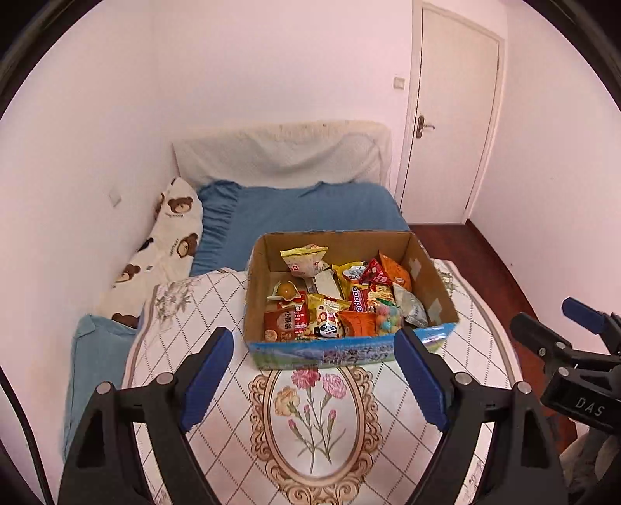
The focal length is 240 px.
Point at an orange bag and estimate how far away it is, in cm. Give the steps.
Pixel: (396, 272)
Endpoints: (380, 260), (412, 286)
Size in pixels = √((412 − 380)² + (286 − 260)²) = 41 px
Actual size ≈ 8.9 cm
Distance from the camera = focal length × actual size ÷ size in pixels = 240 × 8.9 ÷ 41 = 52.1 cm
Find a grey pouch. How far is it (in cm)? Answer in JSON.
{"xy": [411, 309], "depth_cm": 39.6}
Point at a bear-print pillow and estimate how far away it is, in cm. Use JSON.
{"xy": [171, 241], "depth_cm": 112.0}
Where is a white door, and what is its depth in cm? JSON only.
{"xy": [454, 113], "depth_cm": 136.3}
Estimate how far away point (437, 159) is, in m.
1.66
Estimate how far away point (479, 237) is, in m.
1.96
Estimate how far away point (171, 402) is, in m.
0.06
